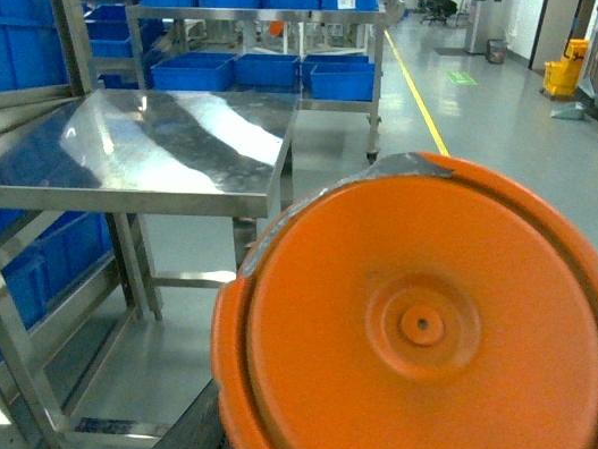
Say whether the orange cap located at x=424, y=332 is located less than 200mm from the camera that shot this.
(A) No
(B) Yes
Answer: B
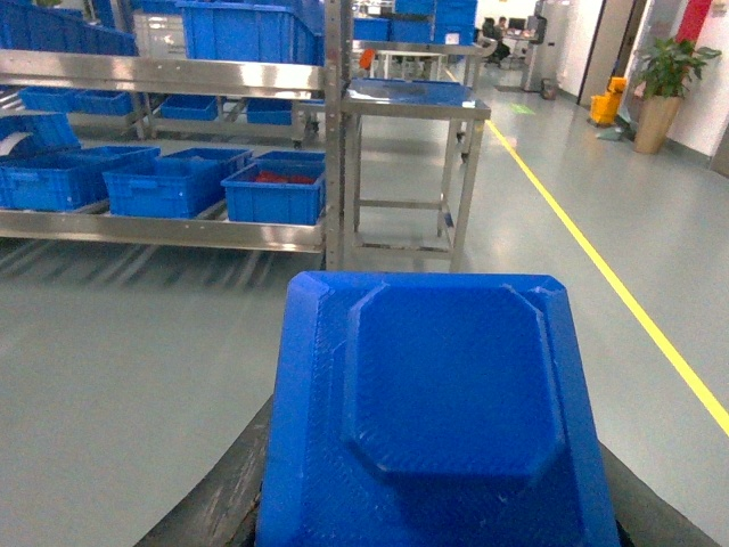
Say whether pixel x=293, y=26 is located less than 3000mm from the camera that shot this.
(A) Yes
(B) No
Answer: A
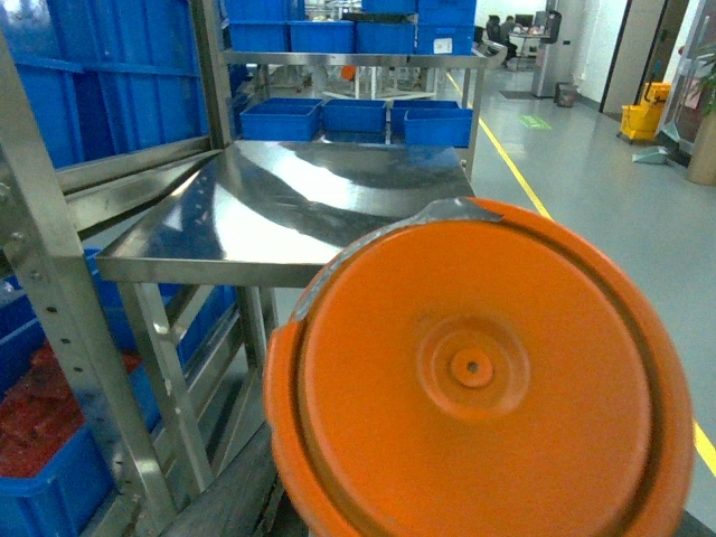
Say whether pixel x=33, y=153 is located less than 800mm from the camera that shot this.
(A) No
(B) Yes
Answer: B
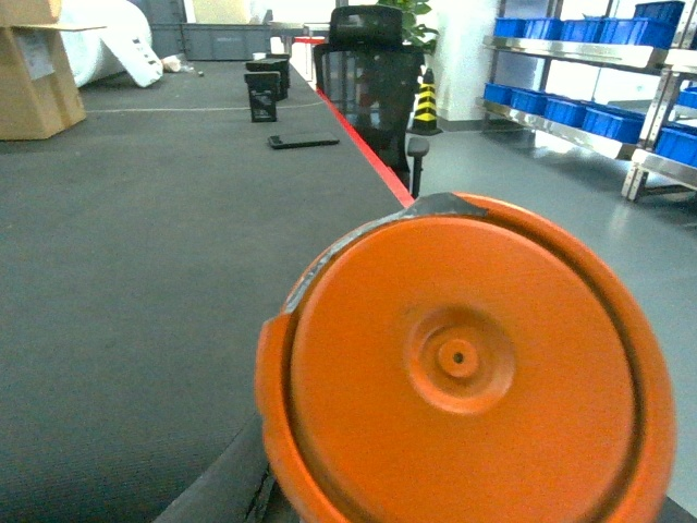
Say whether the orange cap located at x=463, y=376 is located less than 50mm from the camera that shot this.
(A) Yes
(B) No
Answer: B
